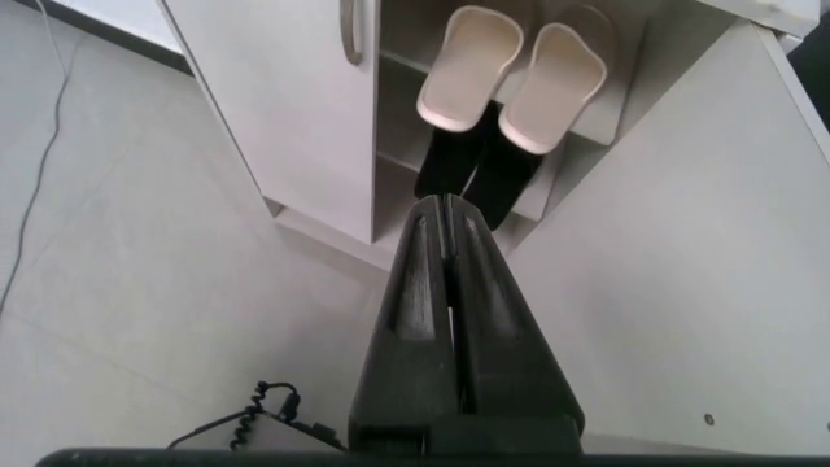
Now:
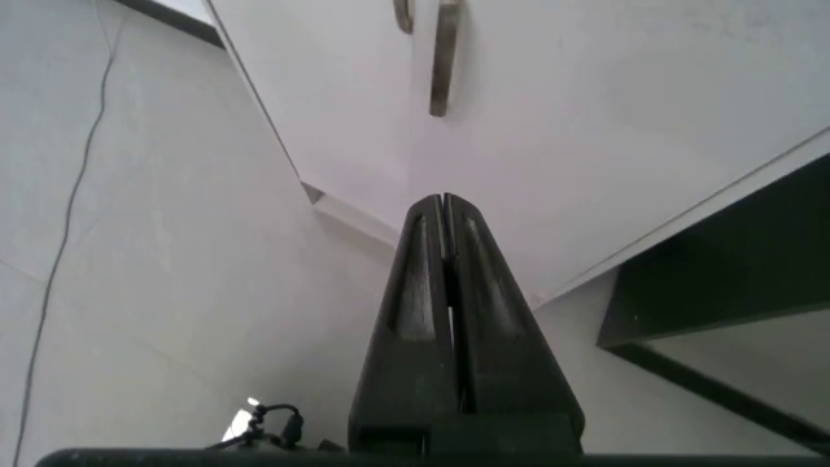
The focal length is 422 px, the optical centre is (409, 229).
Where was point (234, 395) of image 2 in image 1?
[203, 403]
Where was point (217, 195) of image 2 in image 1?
[178, 211]
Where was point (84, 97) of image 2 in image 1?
[37, 119]
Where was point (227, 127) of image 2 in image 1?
[187, 146]
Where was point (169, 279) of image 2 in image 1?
[130, 295]
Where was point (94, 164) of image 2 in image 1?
[49, 184]
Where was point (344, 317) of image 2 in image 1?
[307, 323]
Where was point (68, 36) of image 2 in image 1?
[18, 59]
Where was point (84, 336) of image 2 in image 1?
[41, 357]
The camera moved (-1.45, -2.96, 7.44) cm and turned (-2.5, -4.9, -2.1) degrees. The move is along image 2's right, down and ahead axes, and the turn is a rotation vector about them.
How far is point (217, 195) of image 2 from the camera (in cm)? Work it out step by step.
Same point in image 1: (178, 211)
Lens distortion: small
Without the rotation = (178, 211) rotated by (2.5, 4.9, 2.1) degrees = (223, 186)
Parallax in y = 186 - 195 = -9 px, too small to triangulate
Depth ≈ 113.7 cm
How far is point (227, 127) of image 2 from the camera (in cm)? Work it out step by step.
Same point in image 1: (187, 146)
Lens distortion: small
Without the rotation = (187, 146) rotated by (2.5, 4.9, 2.1) degrees = (233, 123)
Parallax in x = 233 - 227 = 6 px, too small to triangulate
Depth ≈ 120.5 cm
